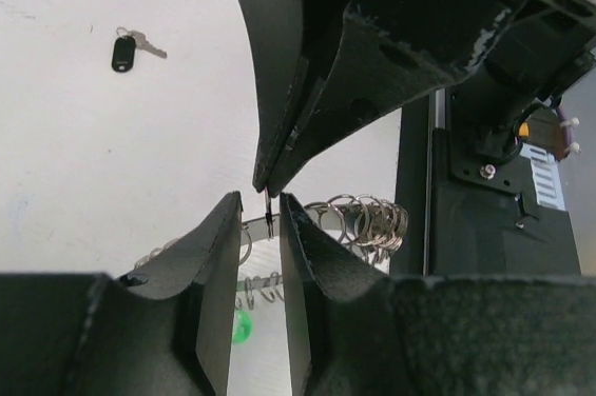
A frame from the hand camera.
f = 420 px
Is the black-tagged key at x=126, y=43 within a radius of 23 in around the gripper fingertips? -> Yes.
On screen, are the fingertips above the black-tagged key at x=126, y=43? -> No.
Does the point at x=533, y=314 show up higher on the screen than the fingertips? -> No.
